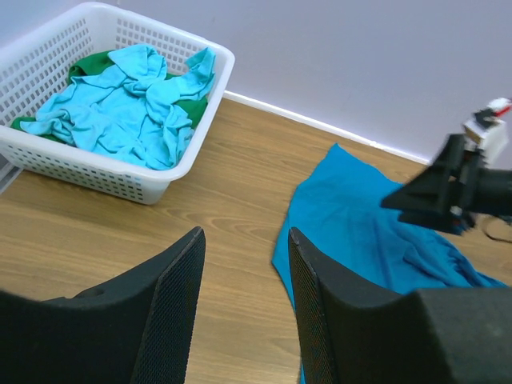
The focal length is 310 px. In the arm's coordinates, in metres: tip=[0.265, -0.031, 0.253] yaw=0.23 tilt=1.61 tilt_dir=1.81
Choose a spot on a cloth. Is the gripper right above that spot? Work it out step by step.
Cloth: pixel (120, 114)
Where the gripper would land: (182, 365)
Offset right in the picture ≈ -0.152 m
Offset up in the picture ≈ 0.324 m
Picture right, in the arm's axes = (cos(yaw), sin(yaw)) = (cos(0.23), sin(0.23)) = (0.974, 0.228)
Picture up, in the arm's axes = (-sin(yaw), cos(yaw)) = (-0.228, 0.974)
Move = offset right × picture right + offset up × picture up = -0.152 × (0.974, 0.228) + 0.324 × (-0.228, 0.974) = (-0.222, 0.281) m
New position = tip + move = (0.265, -0.031) + (-0.222, 0.281) = (0.043, 0.250) m
Distance to move = √((-0.222)² + 0.281²) = 0.358 m
Lined up (within 0.02 m)? 0.358 ≥ 0.02, so no
